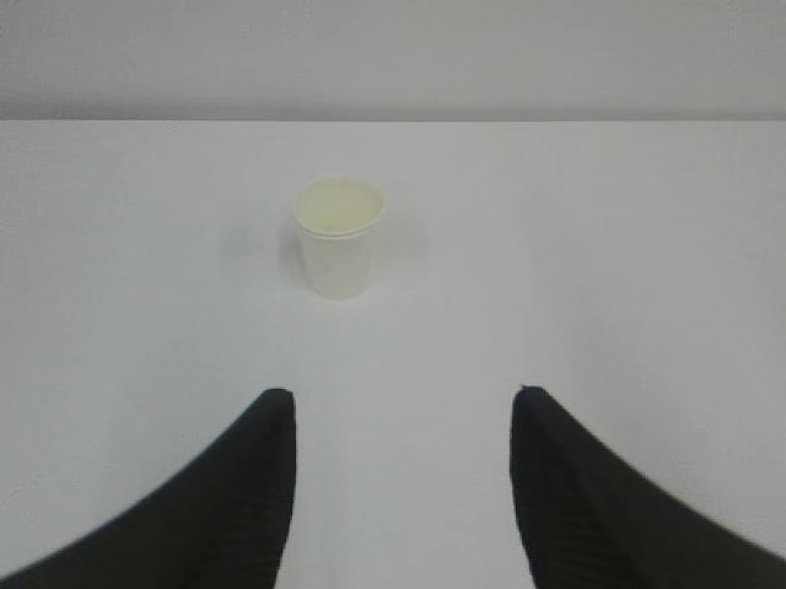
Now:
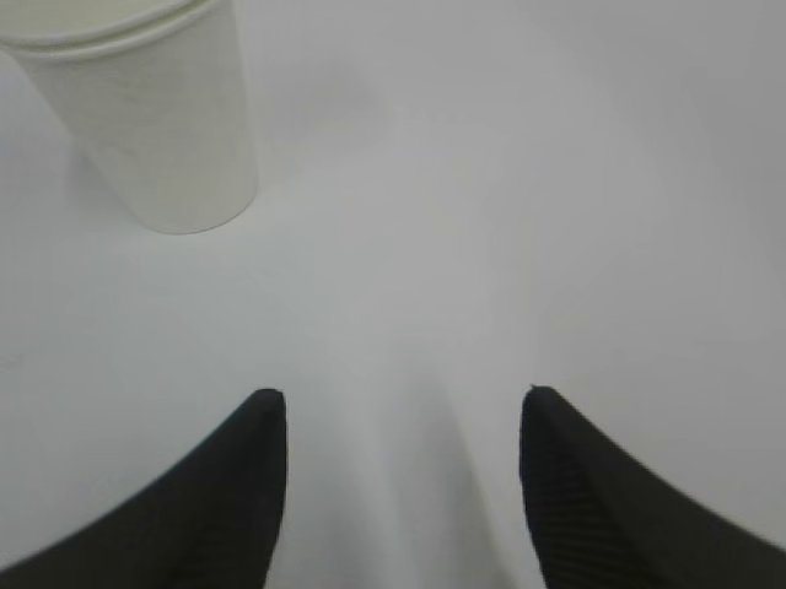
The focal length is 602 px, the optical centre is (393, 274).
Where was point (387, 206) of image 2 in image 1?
[420, 307]
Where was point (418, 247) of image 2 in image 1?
[430, 329]
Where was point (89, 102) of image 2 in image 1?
[321, 252]
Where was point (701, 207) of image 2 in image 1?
[554, 340]
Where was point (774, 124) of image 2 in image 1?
[603, 308]
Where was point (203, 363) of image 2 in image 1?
[337, 358]
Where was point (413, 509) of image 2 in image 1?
[409, 427]
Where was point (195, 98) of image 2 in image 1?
[358, 255]
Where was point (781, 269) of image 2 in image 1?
[574, 373]
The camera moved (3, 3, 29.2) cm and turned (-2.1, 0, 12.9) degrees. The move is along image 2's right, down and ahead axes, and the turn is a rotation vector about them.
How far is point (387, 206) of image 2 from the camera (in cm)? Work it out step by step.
In image 1: (420, 307)
Lens distortion: small
Without the rotation = (420, 307) rotated by (2.1, 0, -12.9) degrees = (424, 278)
Parallax in y = 278 - 206 = 72 px
Pixels from centre = 278 - 274 = 4 px
Depth = (focal length * move down - pixels from centre * move ahead) / parallax = (602 * 3 - 4 * 29.2) / 72 = (1806 - 116.8) / 72 = 1689.2 / 72 = 23.5 cm
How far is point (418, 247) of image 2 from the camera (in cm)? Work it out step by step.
In image 1: (430, 329)
Lens distortion: small
Without the rotation = (430, 329) rotated by (2.1, 0, -12.9) degrees = (439, 297)
Parallax in y = 297 - 247 = 50 px
Pixels from centre = 297 - 274 = 23 px
Depth = (focal length * move down - pixels from centre * move ahead) / parallax = (602 * 3 - 23 * 29.2) / 50 = (1806 - 671.6) / 50 = 1134.4 / 50 = 22.7 cm
